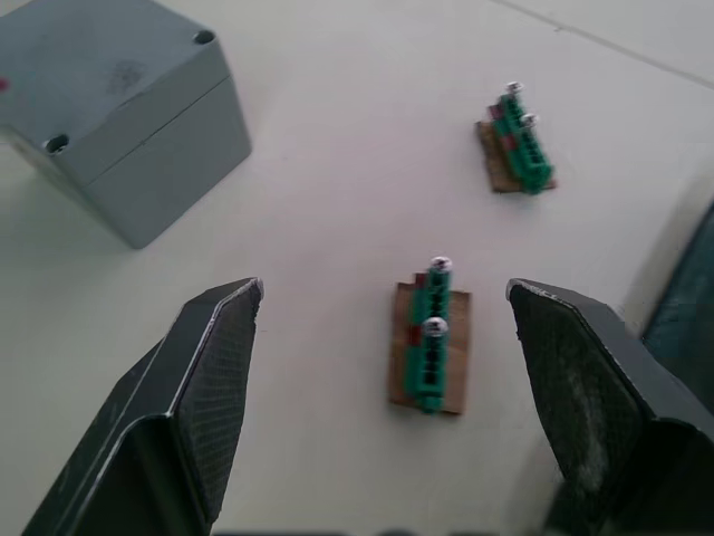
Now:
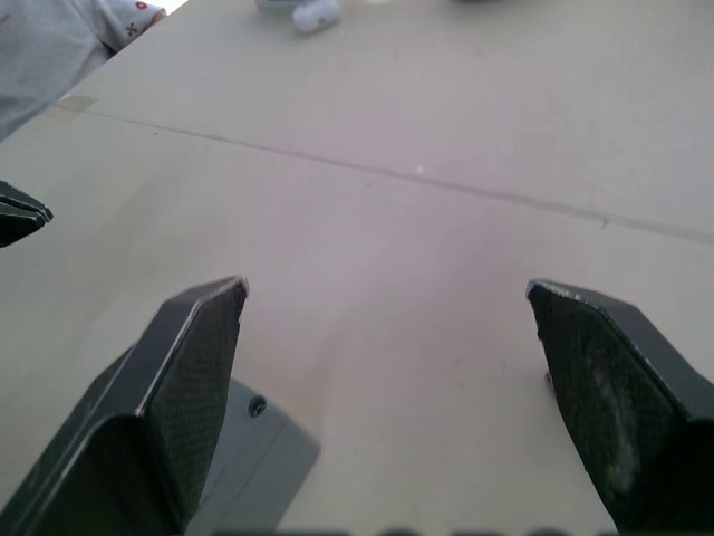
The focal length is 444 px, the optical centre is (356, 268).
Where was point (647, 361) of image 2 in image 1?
on the gripper
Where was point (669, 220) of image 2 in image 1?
[613, 28]
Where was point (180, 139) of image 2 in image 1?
out of view
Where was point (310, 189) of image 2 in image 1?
out of view
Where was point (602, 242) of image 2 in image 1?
[550, 34]
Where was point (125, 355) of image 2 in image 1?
on the gripper
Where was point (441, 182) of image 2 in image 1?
out of view
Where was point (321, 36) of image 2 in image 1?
out of view
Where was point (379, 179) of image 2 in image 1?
out of view
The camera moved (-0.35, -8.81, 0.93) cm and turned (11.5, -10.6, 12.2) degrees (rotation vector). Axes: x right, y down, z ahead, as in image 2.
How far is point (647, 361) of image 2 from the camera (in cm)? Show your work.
Same point in image 1: it moves with the camera, so can't triangulate
Depth by eye ≈ 6.2 cm
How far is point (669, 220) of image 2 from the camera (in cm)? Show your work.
Same point in image 1: (613, 28)
Lens distortion: small
Corrected for the turn = (613, 28) rotated by (-11.5, 10.6, -12.2) degrees = (651, 56)
Shift in y = 56 − 220 = -164 px
Pixels from centre = 56 − 268 = -212 px
Depth = (focal length × move down − pixels from centre × move ahead) / shift = (444 × (-8.81) − (-212) × 0.93) / (-164) = (-3911.64 − (-197.16)) / (-164) = -3714.48 / (-164) = 22.6 cm
